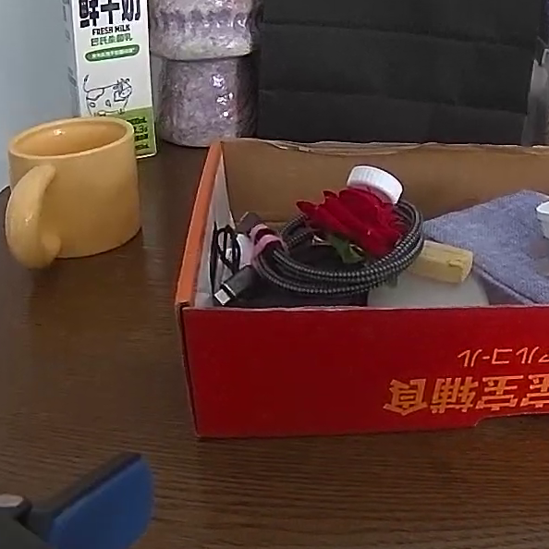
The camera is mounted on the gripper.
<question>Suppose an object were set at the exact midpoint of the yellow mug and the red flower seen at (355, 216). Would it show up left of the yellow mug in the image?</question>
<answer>No.</answer>
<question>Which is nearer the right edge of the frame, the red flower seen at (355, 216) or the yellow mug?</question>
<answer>The red flower.</answer>
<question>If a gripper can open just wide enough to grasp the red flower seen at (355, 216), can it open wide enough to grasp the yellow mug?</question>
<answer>No.</answer>
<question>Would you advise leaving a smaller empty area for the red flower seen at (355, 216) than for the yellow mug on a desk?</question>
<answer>Yes.</answer>
